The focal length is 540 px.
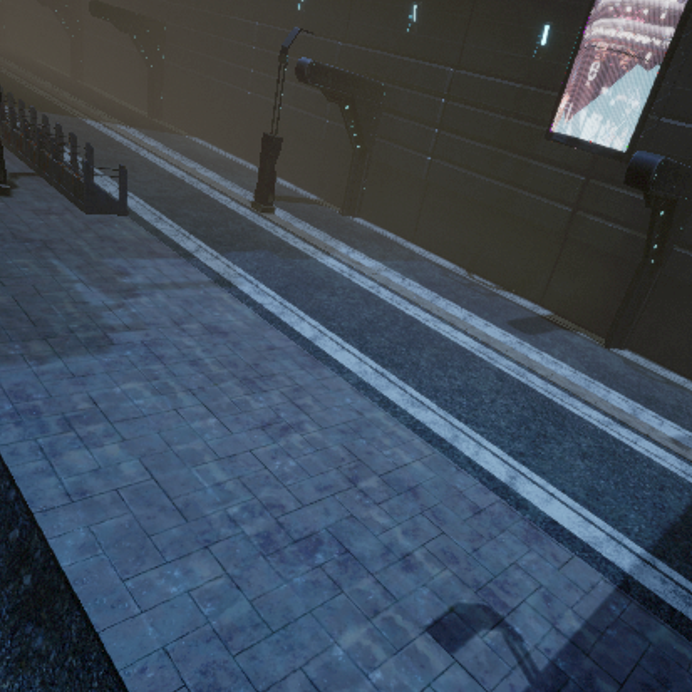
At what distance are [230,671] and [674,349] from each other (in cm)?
1415

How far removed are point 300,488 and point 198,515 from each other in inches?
50.1

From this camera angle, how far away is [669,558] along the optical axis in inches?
265

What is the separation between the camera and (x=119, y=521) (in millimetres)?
5828

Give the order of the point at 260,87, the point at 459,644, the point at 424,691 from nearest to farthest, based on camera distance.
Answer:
the point at 424,691 → the point at 459,644 → the point at 260,87

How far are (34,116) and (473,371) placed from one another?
17.4 metres

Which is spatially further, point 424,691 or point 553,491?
point 553,491

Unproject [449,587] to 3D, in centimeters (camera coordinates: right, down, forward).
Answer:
(118, 271, 568)

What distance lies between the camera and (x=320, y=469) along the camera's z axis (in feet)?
23.6

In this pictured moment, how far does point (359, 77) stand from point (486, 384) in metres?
13.9

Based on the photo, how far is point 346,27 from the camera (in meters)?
22.3

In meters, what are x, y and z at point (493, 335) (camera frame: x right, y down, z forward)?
(3.87, -0.22, 13.51)

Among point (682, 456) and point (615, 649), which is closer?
point (615, 649)

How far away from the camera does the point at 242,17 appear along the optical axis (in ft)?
91.3

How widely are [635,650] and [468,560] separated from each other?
2051 millimetres

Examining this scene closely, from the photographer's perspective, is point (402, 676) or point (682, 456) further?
point (682, 456)

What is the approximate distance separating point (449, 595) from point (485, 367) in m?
6.61

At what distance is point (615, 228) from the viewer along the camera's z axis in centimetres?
1473

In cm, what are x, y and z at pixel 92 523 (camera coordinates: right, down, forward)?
(-254, 185, 575)

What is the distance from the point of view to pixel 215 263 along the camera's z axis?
1378 cm

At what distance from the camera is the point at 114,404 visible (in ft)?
25.3

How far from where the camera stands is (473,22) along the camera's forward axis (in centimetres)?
1789

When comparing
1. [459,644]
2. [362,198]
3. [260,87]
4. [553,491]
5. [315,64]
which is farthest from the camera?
[260,87]
